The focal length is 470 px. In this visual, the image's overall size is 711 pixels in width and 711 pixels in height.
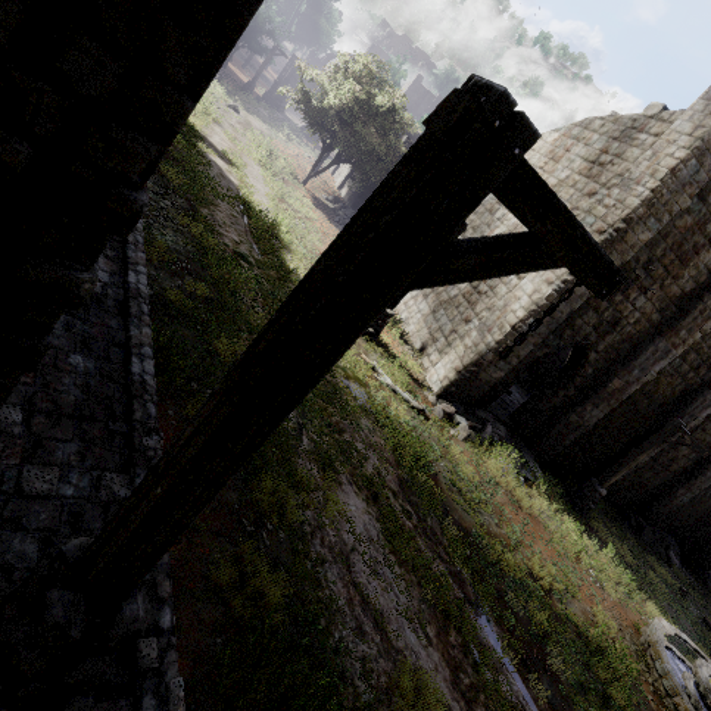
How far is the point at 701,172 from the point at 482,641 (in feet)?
41.9

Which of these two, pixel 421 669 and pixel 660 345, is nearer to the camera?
pixel 421 669

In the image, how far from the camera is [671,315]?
1523 cm

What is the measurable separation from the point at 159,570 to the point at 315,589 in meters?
2.69

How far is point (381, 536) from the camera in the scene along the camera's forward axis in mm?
8428

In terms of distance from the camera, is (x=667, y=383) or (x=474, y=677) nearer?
(x=474, y=677)

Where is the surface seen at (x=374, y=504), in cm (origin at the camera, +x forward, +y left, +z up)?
(902, -39, -276)

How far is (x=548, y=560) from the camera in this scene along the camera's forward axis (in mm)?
11937

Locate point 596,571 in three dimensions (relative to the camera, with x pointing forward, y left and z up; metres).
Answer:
(13.57, -7.04, -6.26)

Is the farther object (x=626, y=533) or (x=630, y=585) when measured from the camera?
(x=626, y=533)

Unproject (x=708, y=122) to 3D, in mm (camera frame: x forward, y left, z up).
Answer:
(11319, -9294, 6116)

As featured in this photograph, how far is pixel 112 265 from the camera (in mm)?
7774

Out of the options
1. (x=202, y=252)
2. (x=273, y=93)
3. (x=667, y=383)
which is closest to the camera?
(x=202, y=252)

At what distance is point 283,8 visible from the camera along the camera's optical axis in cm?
5722

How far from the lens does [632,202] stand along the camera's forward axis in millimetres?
12348

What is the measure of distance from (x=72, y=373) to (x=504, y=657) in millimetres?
7892

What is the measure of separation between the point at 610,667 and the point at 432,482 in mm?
5042

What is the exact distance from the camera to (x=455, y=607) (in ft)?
26.6

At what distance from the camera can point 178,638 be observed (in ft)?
17.4

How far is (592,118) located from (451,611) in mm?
16313

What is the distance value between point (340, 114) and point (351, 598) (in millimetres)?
23801

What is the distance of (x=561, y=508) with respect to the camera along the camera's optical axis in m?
15.4

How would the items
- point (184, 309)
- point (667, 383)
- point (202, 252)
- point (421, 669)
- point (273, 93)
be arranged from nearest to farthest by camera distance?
point (421, 669) < point (184, 309) < point (202, 252) < point (667, 383) < point (273, 93)
